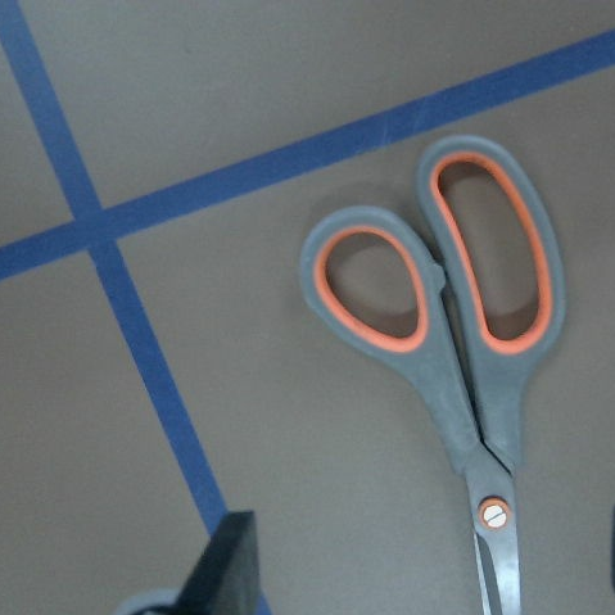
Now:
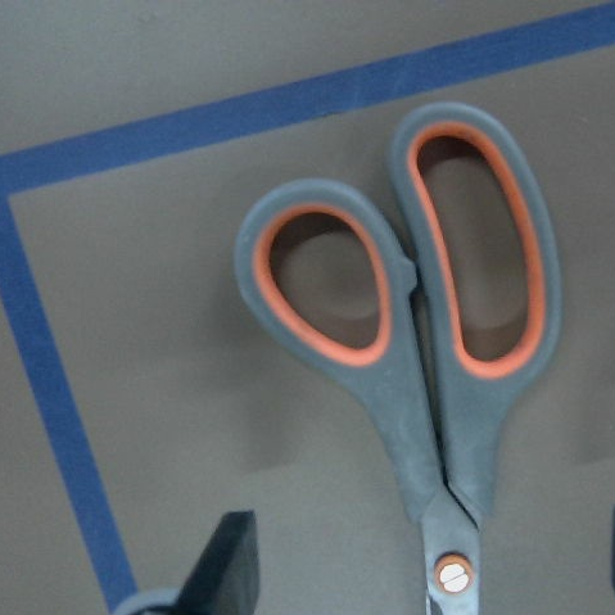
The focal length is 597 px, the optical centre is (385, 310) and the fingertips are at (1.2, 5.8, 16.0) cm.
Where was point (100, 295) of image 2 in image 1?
[194, 312]
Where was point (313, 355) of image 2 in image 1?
[367, 346]
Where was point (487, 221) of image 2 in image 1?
[499, 227]
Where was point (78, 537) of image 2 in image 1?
[192, 504]
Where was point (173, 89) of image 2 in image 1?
[238, 143]
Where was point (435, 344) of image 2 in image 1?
[465, 329]
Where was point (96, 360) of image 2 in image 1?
[195, 363]
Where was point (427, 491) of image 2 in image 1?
[467, 448]
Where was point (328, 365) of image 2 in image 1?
[379, 353]
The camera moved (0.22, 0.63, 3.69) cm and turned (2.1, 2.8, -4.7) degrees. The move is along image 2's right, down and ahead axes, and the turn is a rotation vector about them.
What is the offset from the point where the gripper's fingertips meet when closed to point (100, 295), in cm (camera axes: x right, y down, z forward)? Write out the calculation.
Match in image 1: (194, 312)
Lens distortion: small
Corrected for the turn = (194, 312) rotated by (-2.1, -2.8, 4.7) degrees = (161, 317)
Disparity in x = 161 - 100 = 61 px
Pixels from centre = 161 - 385 = -224 px
Depth = (focal length × move right - pixels from centre × move ahead) / disparity = (597 × 0.22 - (-224) × 3.69) / 61 = (131.34 - (-826.56)) / 61 = 957.9 / 61 = 15.7 cm
Right of the camera = (x - centre x) × depth / focal length = (100 - 385) × 15.7 / 597 = -7.5 cm
Down from the camera = (y - centre y) × depth / focal length = (295 - 310) × 15.7 / 597 = -0.4 cm
From the fingertips = (right, down, depth) - fingertips = (-7.5, -0.4, 15.7) - (1.2, 5.8, 16.0) = (-8.7, -6.2, -0.3) cm
Between the fingers? no
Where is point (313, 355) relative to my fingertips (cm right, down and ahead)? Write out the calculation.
Match in image 1: (367, 346)
Lens distortion: small
Corrected for the turn = (367, 346) rotated by (-2.1, -2.8, 4.7) degrees = (334, 365)
Disparity in x = 334 - 313 = 21 px
Pixels from centre = 334 - 385 = -51 px
Depth = (focal length × move right - pixels from centre × move ahead) / disparity = (597 × 0.22 - (-51) × 3.69) / 21 = (131.34 - (-188.19)) / 21 = 319.53 / 21 = 15.2 cm
Right of the camera = (x - centre x) × depth / focal length = (313 - 385) × 15.2 / 597 = -1.8 cm
Down from the camera = (y - centre y) × depth / focal length = (355 - 310) × 15.2 / 597 = 1.1 cm
From the fingertips = (right, down, depth) - fingertips = (-1.8, 1.1, 15.2) - (1.2, 5.8, 16.0) = (-3.0, -4.7, -0.8) cm
Between the fingers? no
